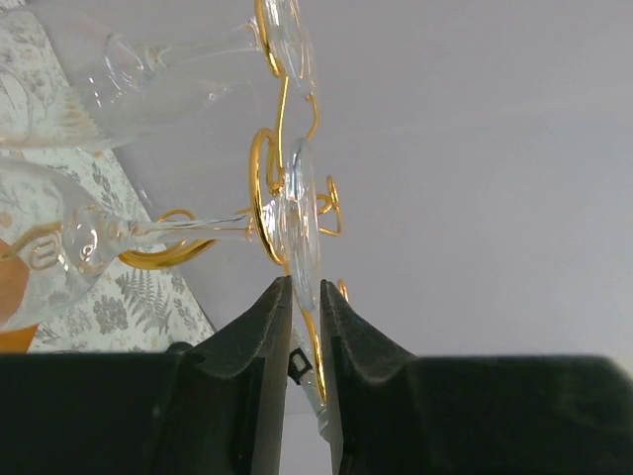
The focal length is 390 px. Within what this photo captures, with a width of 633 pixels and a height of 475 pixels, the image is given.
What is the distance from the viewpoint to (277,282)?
13.6 cm

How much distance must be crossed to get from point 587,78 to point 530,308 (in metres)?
0.459

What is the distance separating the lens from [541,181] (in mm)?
601

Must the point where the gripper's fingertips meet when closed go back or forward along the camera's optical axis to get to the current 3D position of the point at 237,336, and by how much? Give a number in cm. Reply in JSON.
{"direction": "back", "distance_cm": 6.0}

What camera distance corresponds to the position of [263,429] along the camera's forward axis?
0.232ft

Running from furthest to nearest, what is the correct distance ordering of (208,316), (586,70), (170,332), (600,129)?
(208,316) → (170,332) → (600,129) → (586,70)

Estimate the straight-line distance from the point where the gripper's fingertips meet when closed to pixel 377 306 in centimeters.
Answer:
68.8

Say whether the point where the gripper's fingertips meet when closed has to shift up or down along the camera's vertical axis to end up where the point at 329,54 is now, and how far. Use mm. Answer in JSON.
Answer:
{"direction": "up", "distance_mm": 260}

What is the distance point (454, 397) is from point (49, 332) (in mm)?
513

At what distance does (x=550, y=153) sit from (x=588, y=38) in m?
0.156

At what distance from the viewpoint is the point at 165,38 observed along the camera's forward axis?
496mm

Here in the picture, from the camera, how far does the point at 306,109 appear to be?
1.807 ft

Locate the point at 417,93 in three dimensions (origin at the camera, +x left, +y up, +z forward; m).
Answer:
(-0.149, 0.202, 0.528)

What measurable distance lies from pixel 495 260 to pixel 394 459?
0.751 metres

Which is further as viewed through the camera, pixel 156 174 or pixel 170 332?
pixel 170 332

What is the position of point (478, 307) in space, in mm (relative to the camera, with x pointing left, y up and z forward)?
(-348, -136, 793)

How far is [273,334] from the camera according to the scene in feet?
0.299

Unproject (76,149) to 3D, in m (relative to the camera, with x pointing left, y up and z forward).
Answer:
(0.308, 0.121, 0.509)

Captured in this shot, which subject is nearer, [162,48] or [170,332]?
[162,48]

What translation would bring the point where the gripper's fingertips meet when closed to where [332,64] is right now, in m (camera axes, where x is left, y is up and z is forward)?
(-0.033, 0.250, 0.360)

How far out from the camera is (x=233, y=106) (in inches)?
21.72

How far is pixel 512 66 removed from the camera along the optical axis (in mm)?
499

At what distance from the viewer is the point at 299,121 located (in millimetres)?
561

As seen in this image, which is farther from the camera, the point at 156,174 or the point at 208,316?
the point at 208,316

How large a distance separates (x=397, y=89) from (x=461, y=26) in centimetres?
10.4

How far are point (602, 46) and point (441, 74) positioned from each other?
0.194 metres

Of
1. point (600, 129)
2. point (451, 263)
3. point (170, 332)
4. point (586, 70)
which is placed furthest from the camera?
point (451, 263)
